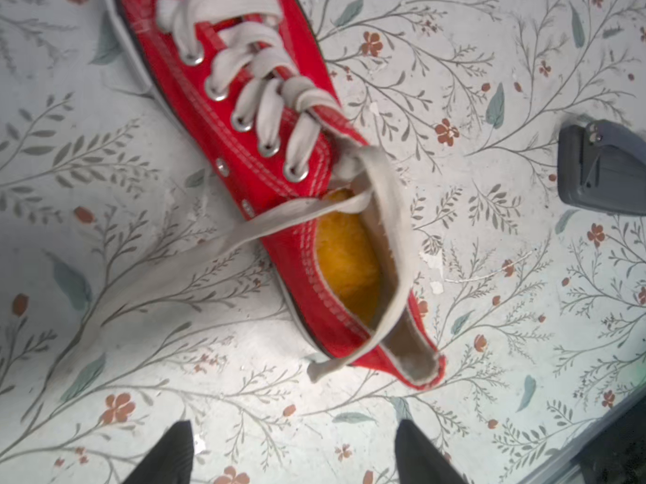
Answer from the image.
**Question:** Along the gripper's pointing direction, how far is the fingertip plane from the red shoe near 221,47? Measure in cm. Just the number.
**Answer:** 8.6

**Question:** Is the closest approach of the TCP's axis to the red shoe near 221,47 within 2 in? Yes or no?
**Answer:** No

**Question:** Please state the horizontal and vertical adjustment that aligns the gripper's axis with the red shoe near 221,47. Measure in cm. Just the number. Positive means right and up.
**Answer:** [-2.8, 10.3]

